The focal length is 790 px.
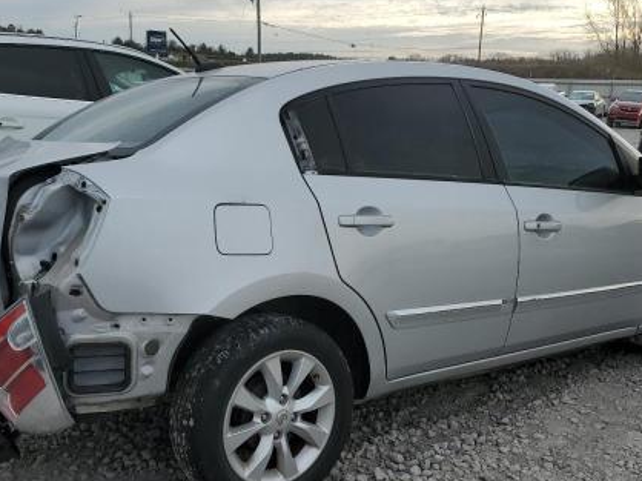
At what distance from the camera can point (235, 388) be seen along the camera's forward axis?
8.35ft

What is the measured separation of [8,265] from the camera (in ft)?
9.48

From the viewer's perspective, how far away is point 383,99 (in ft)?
10.4

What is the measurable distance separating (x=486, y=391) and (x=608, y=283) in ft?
2.59

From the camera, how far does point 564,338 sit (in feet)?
12.2

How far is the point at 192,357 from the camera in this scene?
256 centimetres

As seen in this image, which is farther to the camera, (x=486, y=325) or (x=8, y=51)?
(x=8, y=51)

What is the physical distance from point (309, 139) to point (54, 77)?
4.20 m

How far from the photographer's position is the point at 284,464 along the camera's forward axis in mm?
2725

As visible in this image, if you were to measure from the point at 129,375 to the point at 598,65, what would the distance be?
63576 millimetres

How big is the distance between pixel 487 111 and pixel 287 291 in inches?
54.5

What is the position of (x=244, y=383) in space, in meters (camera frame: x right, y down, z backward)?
(-0.25, 0.47, -2.60)

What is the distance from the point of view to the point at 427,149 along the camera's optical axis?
10.6ft

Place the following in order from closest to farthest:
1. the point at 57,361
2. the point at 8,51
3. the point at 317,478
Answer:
the point at 57,361 → the point at 317,478 → the point at 8,51

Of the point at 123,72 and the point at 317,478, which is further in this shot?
the point at 123,72

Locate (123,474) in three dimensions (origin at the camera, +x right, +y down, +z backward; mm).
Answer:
(-756, 895, -2992)

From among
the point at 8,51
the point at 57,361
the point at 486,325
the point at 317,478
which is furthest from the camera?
the point at 8,51

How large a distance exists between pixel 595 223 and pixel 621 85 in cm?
4748

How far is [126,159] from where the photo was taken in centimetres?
260

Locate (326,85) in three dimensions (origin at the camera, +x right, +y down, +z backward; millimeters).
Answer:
(20, -589, -3039)

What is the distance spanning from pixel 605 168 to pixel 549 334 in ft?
2.95

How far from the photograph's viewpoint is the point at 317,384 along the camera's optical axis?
280cm

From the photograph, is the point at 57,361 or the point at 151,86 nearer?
the point at 57,361
